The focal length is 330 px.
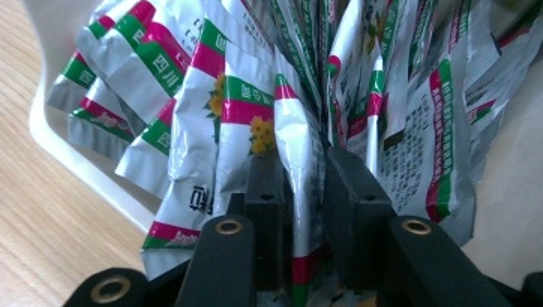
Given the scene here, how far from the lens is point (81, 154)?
0.109 m

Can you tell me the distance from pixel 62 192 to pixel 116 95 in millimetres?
84

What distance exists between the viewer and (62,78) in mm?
103

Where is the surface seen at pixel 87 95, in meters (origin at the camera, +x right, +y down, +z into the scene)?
(-0.057, -0.018, 0.101)

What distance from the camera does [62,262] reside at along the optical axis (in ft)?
0.438

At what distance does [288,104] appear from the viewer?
8.0cm

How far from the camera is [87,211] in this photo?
147 millimetres

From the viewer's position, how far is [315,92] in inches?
3.63

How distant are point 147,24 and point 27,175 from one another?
0.363ft

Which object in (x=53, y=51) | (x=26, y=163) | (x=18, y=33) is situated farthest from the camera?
(x=18, y=33)

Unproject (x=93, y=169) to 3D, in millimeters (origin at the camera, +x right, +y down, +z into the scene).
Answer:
(-59, 6, 108)

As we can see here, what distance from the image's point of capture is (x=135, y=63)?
0.087 meters

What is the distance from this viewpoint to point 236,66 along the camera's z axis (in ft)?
0.305

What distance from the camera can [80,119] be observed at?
0.103m

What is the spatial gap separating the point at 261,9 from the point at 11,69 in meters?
0.162

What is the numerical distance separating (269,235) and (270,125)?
0.096 ft

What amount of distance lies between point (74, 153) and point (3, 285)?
0.067 m

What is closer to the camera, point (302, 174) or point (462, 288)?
point (462, 288)

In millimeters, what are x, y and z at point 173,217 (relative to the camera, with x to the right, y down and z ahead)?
(-23, 15, 76)

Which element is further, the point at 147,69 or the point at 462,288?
the point at 147,69

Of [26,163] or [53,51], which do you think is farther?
[26,163]

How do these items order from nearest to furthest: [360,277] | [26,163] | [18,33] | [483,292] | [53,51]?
[483,292] < [360,277] < [53,51] < [26,163] < [18,33]

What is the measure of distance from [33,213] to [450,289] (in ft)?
0.529
